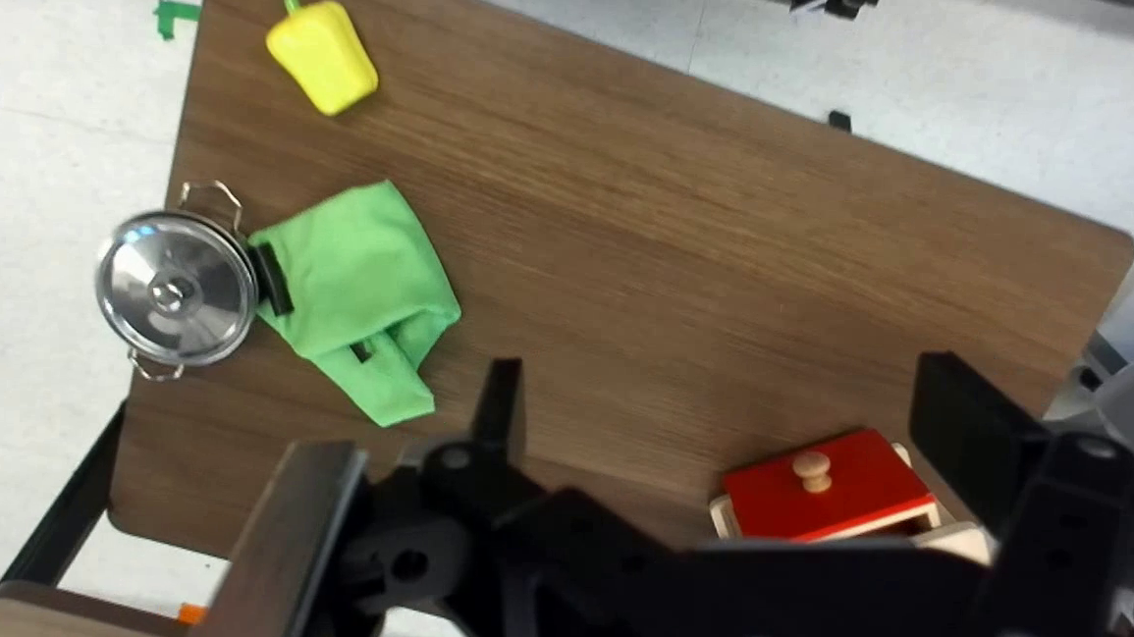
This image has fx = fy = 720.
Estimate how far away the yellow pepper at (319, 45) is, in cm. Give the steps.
Physical span ≈ 5.0 cm
Edge pixels: (288, 73), (351, 18)
Span in pixels = √((351 - 288)² + (73 - 18)²) = 84 px
Distance from the camera = focal length · physical span / span in pixels = 720 · 5.0 / 84 = 42.9 cm
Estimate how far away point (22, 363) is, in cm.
130.0
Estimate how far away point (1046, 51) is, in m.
1.120
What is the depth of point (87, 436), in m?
1.350
